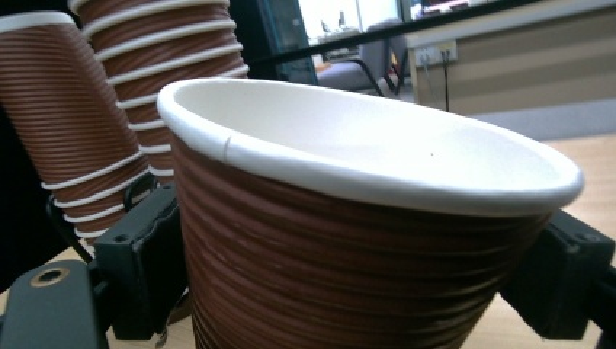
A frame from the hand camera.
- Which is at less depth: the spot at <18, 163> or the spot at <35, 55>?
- the spot at <35, 55>
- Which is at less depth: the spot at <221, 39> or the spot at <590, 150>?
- the spot at <221, 39>
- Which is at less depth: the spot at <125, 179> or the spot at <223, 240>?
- the spot at <223, 240>
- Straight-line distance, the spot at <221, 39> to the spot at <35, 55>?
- 12.9 cm
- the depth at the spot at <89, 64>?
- 22.8 cm
